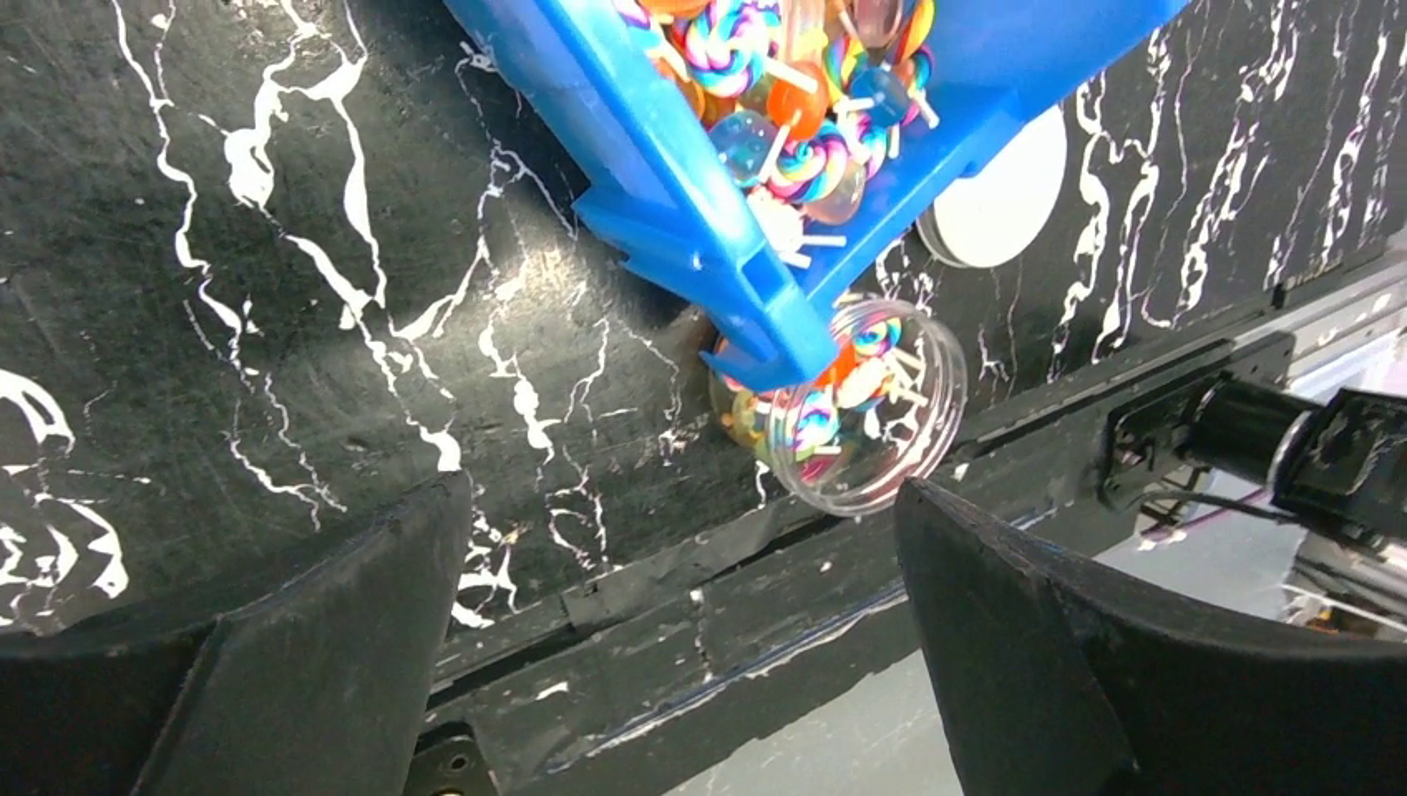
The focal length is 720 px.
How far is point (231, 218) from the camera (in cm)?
20.1
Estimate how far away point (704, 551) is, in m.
0.339
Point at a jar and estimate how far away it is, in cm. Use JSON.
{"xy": [863, 407], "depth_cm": 30.9}
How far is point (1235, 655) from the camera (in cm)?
5.7
